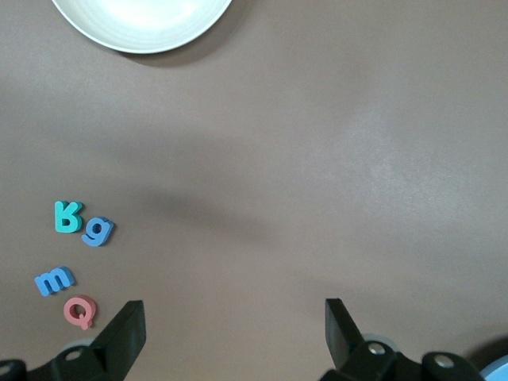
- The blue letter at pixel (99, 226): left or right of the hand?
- left
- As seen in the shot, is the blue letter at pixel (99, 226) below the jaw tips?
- no
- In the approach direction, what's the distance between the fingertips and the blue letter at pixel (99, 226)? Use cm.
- approximately 17.5 cm
